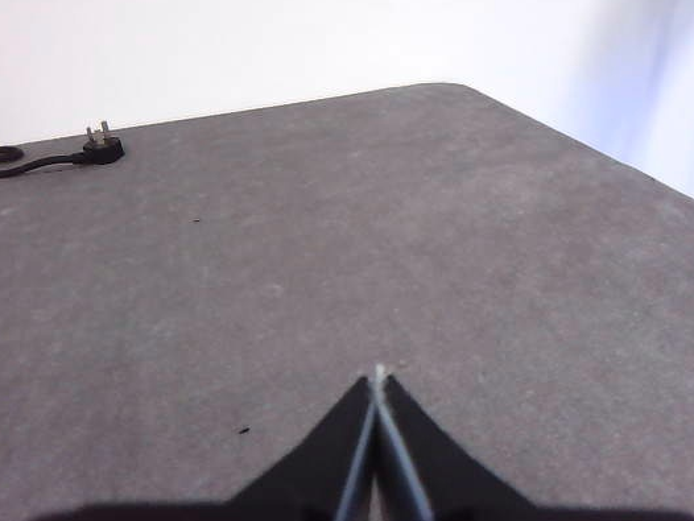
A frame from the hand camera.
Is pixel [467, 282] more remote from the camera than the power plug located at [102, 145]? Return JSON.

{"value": false}

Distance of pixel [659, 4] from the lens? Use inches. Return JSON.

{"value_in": 33.2}

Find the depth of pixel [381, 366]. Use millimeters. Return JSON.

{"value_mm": 318}

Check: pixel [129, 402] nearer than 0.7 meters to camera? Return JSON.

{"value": true}

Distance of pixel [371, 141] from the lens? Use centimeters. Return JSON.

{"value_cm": 62.4}

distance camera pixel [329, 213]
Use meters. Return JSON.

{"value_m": 0.487}

